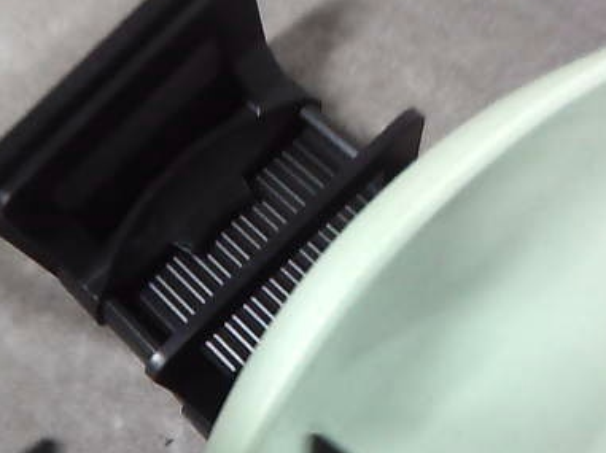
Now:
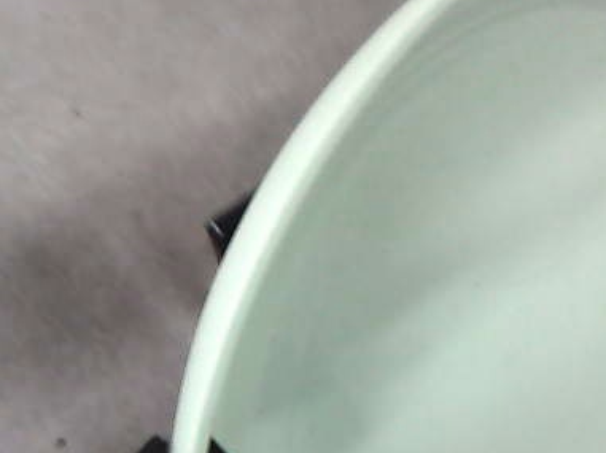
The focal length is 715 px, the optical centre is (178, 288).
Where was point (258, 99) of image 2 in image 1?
[52, 35]
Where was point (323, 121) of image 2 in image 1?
moved
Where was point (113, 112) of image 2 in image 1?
out of view
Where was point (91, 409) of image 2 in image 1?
out of view
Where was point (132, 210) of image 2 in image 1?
out of view
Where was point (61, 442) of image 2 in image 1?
out of view
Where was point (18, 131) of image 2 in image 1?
out of view
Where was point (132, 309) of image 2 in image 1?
out of view
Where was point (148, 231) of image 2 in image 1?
out of view
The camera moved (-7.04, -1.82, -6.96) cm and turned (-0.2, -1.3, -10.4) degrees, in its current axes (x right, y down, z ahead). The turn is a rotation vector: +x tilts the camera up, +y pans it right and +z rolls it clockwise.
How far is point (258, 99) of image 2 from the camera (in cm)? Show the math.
Same point in image 1: (52, 35)
Lens distortion: small
With the camera's turn undone = (52, 35) rotated by (0.2, 1.3, 10.4) degrees = (116, 16)
Disparity in x = 116 - 258 = -142 px
Pixels from centre = 116 - 178 = -62 px
Depth = (focal length × move right - pixels from centre × move ahead) / disparity = (715 × (-7.04) - (-62) × (-6.96)) / (-142) = (-5033.6 - 431.52) / (-142) = -5465.12 / (-142) = 38.5 cm
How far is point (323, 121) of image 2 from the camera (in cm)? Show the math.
Same point in image 1: it moved, so can't triangulate
Depth by eye ≈ 9.5 cm
